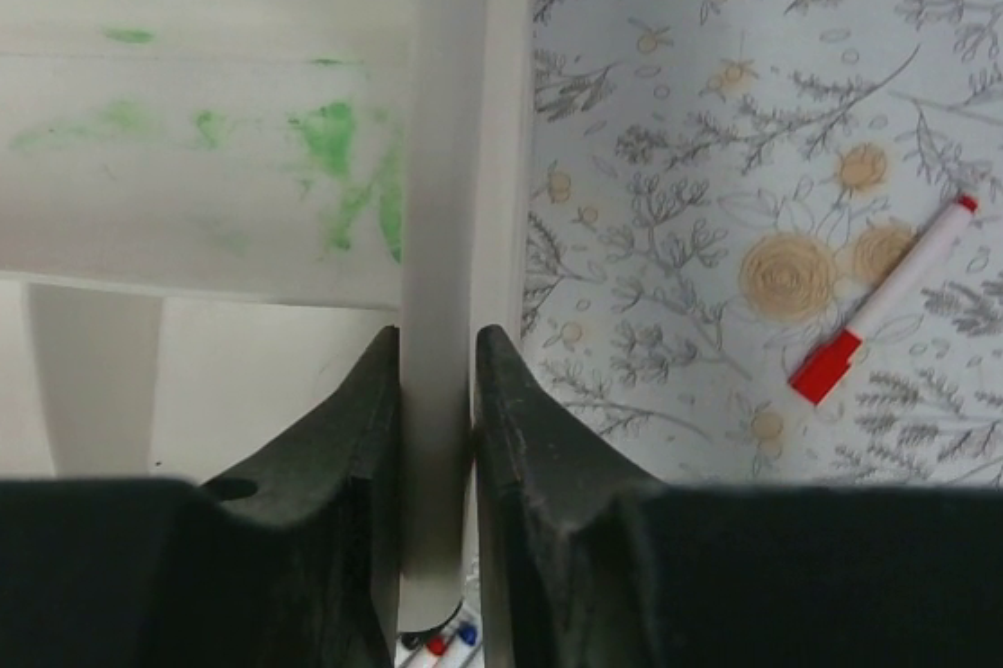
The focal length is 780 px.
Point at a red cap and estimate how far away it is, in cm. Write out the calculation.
Location: (827, 364)
Opposite edges: (800, 393), (856, 337)
Apparent size = sqrt((856 - 800)^2 + (393 - 337)^2) = 79 px
Real size ≈ 3.3 cm
Distance = focal length * real size / apparent size = 780 * 3.3 / 79 = 32.6 cm
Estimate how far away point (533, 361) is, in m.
0.37
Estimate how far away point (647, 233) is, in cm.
35.3
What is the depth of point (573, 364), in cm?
36.2
